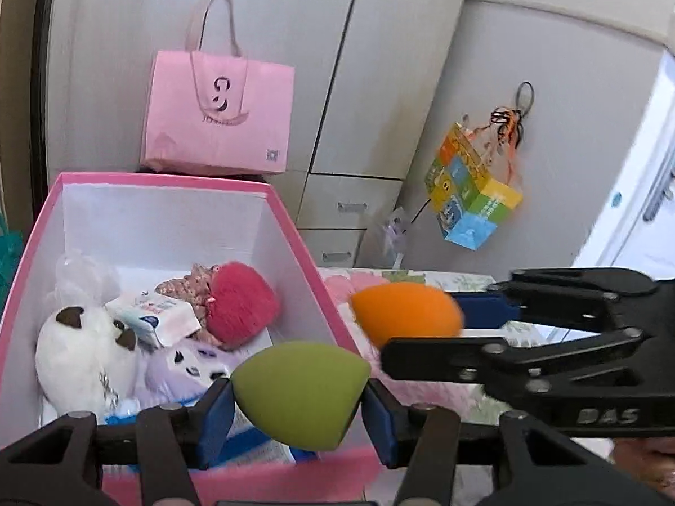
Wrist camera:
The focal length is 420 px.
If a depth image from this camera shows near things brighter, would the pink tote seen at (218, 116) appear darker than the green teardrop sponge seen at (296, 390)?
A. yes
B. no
A.

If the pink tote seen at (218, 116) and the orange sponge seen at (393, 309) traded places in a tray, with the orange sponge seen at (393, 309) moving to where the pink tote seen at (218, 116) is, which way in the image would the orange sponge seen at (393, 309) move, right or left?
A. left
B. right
A.

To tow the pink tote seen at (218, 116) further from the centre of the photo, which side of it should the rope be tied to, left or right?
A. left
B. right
A.

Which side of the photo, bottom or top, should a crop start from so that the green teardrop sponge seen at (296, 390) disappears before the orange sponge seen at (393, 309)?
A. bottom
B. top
A.

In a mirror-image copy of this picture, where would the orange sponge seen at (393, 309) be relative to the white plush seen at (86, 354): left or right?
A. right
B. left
B.

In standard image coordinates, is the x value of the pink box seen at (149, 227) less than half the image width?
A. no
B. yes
B.

